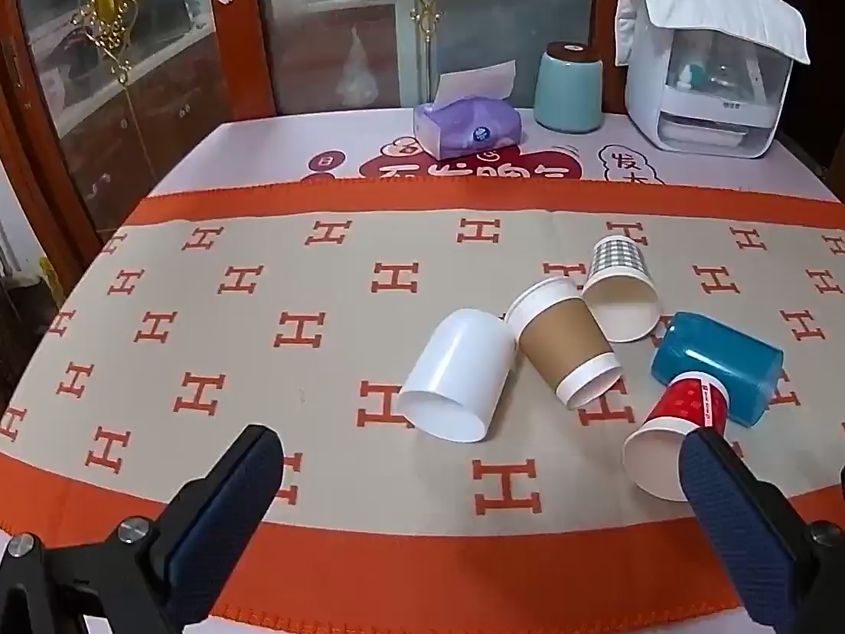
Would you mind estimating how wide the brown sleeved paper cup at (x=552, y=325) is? 5.8 cm
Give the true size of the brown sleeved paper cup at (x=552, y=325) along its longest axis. 10.1 cm
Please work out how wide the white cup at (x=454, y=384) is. 6.5 cm
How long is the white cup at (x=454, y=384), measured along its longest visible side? 10.0 cm
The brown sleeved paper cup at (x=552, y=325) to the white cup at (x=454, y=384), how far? 8.7 cm
